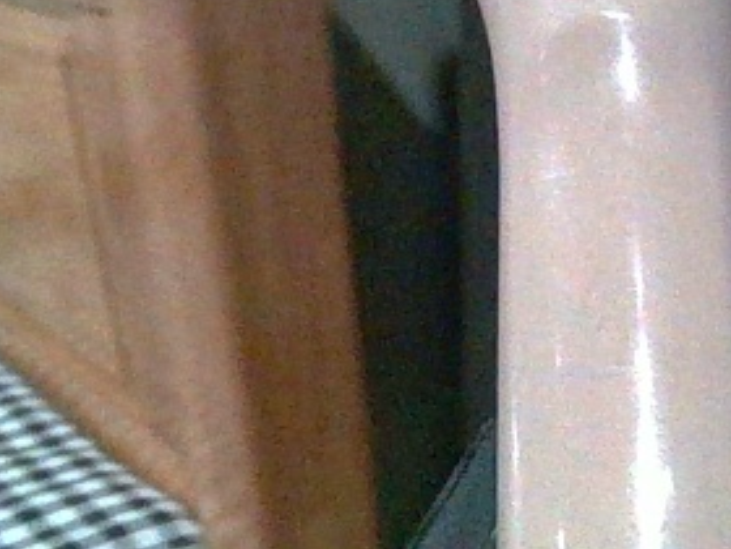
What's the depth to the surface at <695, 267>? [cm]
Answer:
around 7.7 cm
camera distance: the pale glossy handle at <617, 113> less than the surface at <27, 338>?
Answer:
yep
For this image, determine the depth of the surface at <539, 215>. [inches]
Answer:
around 3.3 in
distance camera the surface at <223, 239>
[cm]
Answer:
around 40.8 cm
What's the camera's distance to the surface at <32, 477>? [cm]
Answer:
around 56.0 cm
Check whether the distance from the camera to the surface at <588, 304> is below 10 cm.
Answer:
yep
